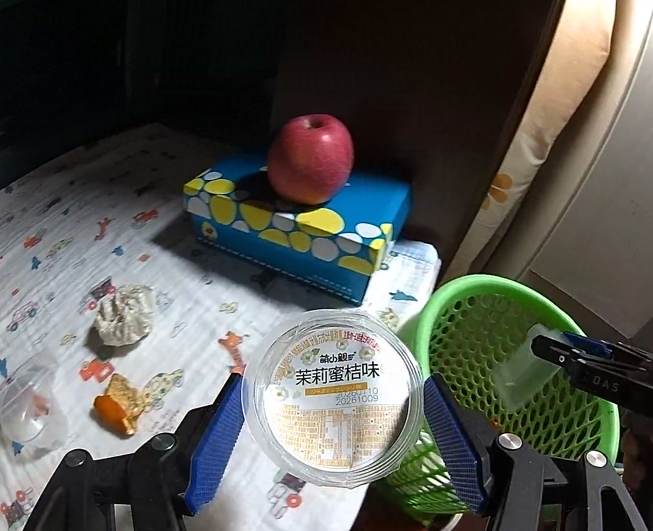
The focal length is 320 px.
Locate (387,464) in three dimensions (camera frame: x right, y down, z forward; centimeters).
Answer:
(2.1, 6.8, 9.5)

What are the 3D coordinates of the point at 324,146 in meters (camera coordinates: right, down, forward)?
(-0.002, -0.106, 0.276)

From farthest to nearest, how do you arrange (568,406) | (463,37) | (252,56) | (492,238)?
1. (492,238)
2. (252,56)
3. (568,406)
4. (463,37)

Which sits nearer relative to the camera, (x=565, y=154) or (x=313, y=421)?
(x=313, y=421)

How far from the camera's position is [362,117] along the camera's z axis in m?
0.376

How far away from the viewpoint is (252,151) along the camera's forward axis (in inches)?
15.77

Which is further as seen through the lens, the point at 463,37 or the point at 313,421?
the point at 463,37

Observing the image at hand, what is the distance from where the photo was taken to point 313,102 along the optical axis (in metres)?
0.392

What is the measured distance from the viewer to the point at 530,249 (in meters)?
0.616

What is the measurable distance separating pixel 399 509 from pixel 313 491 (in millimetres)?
325

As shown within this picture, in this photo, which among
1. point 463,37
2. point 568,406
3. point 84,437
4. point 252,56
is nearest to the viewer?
point 84,437

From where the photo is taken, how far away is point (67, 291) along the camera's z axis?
11.58 inches

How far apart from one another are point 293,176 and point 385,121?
16.5 centimetres

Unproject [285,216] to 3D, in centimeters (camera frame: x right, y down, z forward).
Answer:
(-3.8, -4.6, 29.9)

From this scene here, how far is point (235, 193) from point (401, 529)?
1.765 feet

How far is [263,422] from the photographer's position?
10.6 cm

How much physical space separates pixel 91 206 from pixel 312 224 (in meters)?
0.388

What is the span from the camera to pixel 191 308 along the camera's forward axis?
1.022 ft

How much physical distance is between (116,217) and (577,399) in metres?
0.674

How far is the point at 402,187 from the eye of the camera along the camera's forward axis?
1.207ft

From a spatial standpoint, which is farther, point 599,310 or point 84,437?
point 599,310

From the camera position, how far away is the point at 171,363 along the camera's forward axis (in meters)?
0.263

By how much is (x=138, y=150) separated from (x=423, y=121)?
55.0 cm
